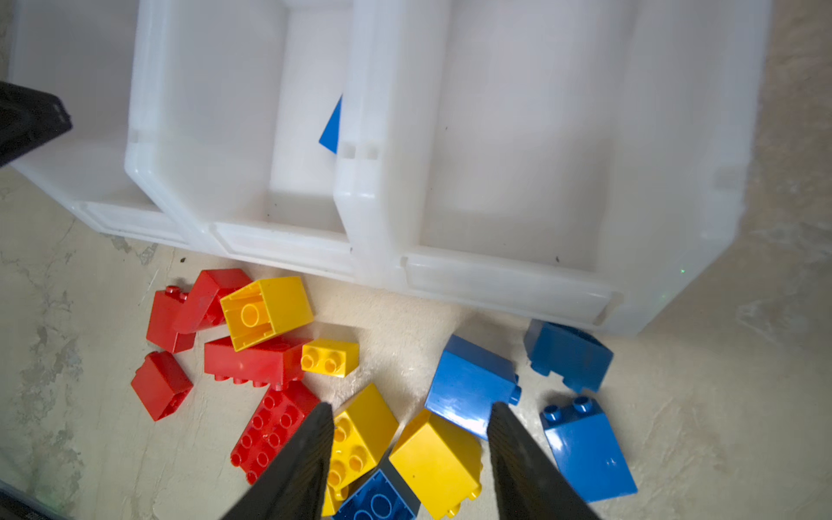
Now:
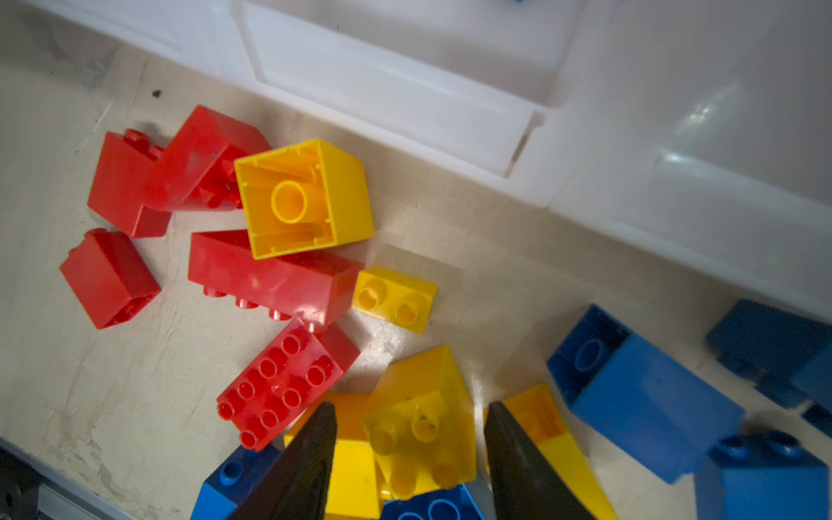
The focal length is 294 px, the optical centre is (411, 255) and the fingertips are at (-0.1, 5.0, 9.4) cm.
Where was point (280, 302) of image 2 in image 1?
[257, 375]
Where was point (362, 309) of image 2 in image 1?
[306, 369]
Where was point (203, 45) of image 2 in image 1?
[199, 242]
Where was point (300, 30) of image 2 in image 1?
[242, 231]
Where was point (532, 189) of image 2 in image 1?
[369, 281]
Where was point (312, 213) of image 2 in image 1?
[262, 319]
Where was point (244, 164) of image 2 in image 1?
[225, 300]
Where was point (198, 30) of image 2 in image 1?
[196, 239]
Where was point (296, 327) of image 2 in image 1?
[269, 389]
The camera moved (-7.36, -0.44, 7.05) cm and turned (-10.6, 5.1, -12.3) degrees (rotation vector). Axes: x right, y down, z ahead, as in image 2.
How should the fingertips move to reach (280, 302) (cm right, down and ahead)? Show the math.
Match in image 1: (257, 375)
Lens distortion: small
Without the rotation = (257, 375) rotated by (10.6, -5.1, 12.3) degrees = (213, 283)
Parallax in x = 213 - 280 = -67 px
Pixels from centre = 213 - 411 = -198 px
Depth = (focal length * move right - pixels from centre * move ahead) / parallax = (294 * (-7.36) - (-198) * 7.05) / (-67) = (-2163.84 - (-1395.9)) / (-67) = -767.94 / (-67) = 11.5 cm
Right of the camera = (x - centre x) * depth / focal length = (280 - 411) * 11.5 / 294 = -5.1 cm
Down from the camera = (y - centre y) * depth / focal length = (302 - 255) * 11.5 / 294 = 1.8 cm
Offset = (right, down, depth) - fingertips = (-5.1, 1.8, 11.5) - (-0.1, 5.0, 9.4) = (-5.0, -3.2, 2.1) cm
Would closing now pinch that exact spot? no
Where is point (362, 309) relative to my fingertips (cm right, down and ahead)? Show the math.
Match in image 1: (306, 369)
Lens distortion: small
Without the rotation = (306, 369) rotated by (10.6, -5.1, 12.3) degrees = (265, 286)
Parallax in x = 265 - 362 = -97 px
Pixels from centre = 265 - 411 = -146 px
Depth = (focal length * move right - pixels from centre * move ahead) / parallax = (294 * (-7.36) - (-146) * 7.05) / (-97) = (-2163.84 - (-1029.3)) / (-97) = -1134.54 / (-97) = 11.7 cm
Right of the camera = (x - centre x) * depth / focal length = (362 - 411) * 11.7 / 294 = -1.9 cm
Down from the camera = (y - centre y) * depth / focal length = (309 - 255) * 11.7 / 294 = 2.1 cm
Offset = (right, down, depth) - fingertips = (-1.9, 2.1, 11.7) - (-0.1, 5.0, 9.4) = (-1.8, -2.9, 2.3) cm
Would closing now pinch that exact spot? no
